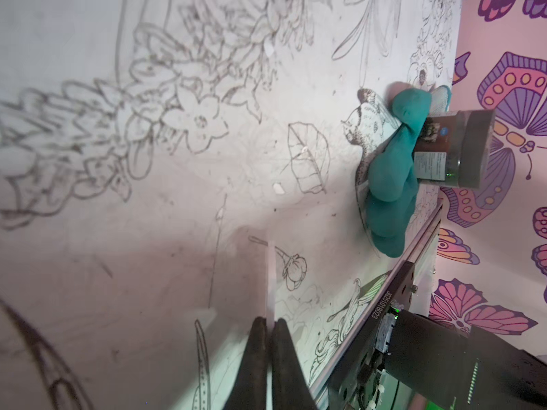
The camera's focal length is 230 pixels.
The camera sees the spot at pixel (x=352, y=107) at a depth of 5.9 in.
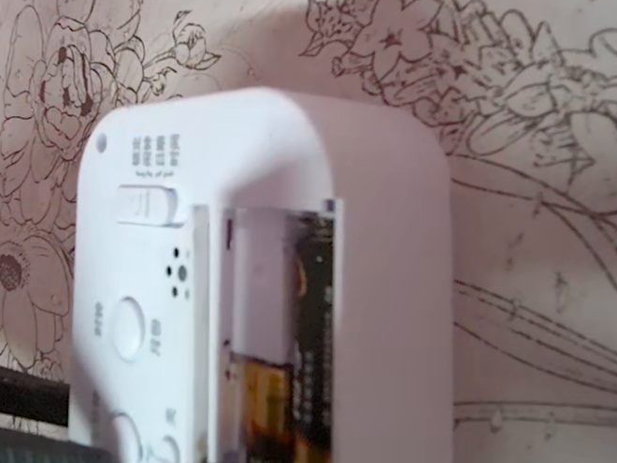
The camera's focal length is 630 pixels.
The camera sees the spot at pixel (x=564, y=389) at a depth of 5.1 in.
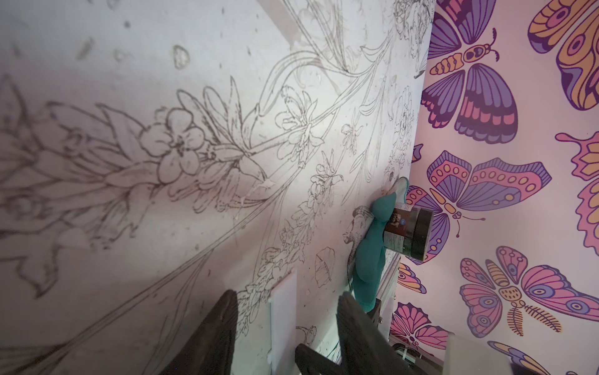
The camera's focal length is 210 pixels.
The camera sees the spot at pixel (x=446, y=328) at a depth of 19.8 in.
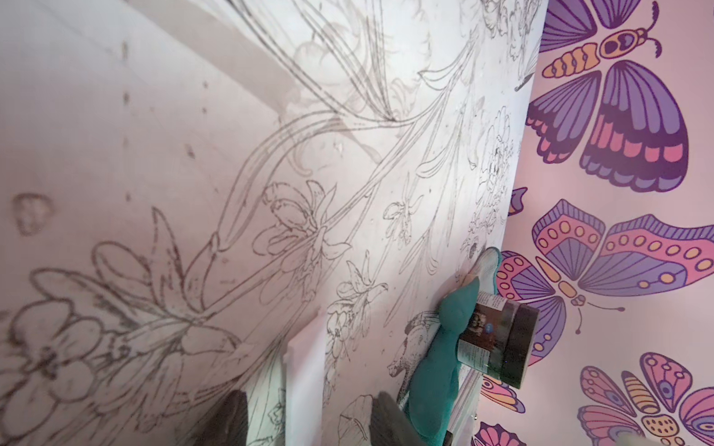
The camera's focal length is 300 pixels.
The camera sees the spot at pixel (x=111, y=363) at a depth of 2.3 in.
